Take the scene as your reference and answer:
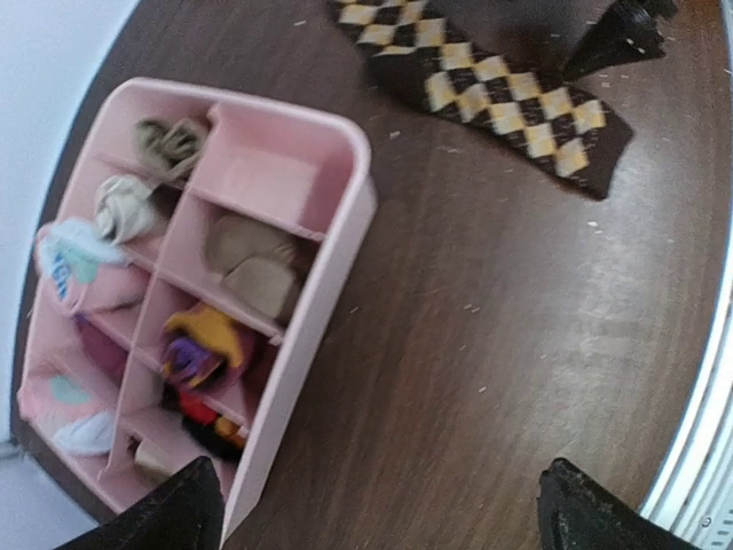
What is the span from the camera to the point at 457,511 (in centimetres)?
25.2

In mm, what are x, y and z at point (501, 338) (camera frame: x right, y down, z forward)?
(86, 36, 256)

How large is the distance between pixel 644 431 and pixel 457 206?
0.731 ft

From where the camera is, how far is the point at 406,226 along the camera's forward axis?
27.2 centimetres

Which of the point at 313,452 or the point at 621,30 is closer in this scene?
the point at 621,30

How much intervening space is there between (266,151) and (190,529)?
0.894 ft

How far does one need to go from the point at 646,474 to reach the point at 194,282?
0.366 m

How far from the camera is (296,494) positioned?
0.901 ft

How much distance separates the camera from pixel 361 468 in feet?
0.876

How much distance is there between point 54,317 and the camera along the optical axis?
253mm

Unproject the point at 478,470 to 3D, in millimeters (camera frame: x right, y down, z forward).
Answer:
(73, 132, 252)

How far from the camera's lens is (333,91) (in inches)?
11.42

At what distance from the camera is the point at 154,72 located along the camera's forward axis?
334mm

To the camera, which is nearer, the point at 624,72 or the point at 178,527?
the point at 178,527

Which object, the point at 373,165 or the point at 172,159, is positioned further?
the point at 373,165

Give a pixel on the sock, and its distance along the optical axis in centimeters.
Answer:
(493, 97), 25.6 centimeters

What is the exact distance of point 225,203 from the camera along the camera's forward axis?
0.229 m

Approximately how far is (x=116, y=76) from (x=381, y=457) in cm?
50.5
